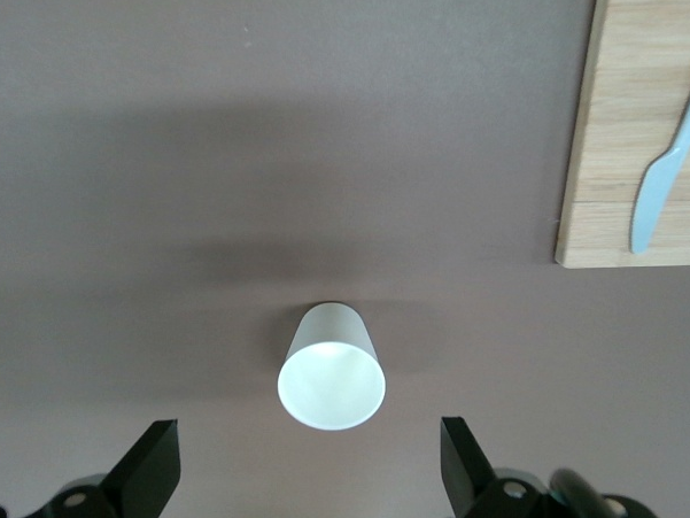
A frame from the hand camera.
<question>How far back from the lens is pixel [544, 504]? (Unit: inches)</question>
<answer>4.0 inches</answer>
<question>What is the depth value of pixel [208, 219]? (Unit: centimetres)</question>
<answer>34.3 centimetres</answer>
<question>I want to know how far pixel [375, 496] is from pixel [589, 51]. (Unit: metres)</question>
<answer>0.436 metres</answer>
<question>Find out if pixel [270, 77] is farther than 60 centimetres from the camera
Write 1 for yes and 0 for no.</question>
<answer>0</answer>
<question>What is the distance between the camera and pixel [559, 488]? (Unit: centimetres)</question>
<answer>10.5 centimetres</answer>
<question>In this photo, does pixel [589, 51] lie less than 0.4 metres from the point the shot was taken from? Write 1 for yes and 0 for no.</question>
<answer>1</answer>
